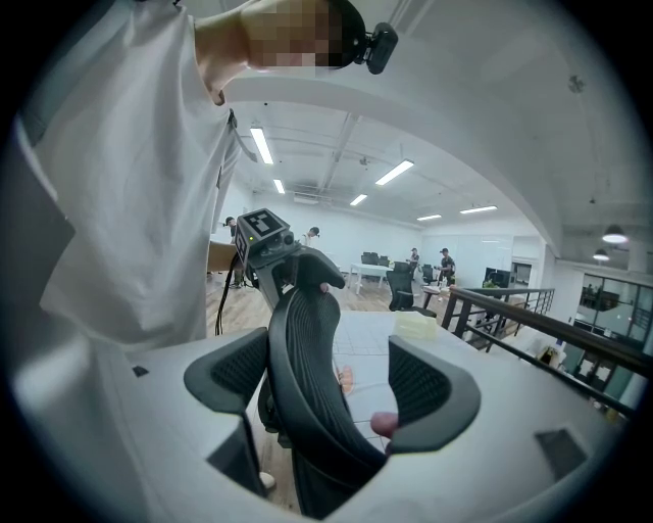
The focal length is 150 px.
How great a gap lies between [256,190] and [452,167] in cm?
632.7

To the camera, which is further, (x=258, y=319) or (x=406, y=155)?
(x=406, y=155)

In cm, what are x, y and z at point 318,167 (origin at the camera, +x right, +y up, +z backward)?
(-23.2, 263.7, -402.7)

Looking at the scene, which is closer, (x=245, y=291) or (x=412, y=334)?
(x=412, y=334)

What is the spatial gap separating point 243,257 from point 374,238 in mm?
6038

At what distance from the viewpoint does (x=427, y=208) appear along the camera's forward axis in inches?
227.67

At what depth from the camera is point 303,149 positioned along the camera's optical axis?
3214 mm

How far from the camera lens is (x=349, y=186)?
5245 millimetres

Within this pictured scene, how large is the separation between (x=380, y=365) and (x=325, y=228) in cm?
548.9

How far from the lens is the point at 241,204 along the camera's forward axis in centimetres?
484.9

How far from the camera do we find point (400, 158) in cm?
314.5

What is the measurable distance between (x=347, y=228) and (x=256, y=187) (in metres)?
3.835

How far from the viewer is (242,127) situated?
2.250 metres

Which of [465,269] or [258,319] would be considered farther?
[465,269]

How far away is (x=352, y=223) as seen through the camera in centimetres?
580.3

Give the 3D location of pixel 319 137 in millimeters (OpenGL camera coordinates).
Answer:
(-145, 2501, -2686)

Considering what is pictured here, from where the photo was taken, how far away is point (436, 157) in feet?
8.842

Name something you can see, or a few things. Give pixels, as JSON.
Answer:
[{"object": "mesh backrest", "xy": [307, 359]}]
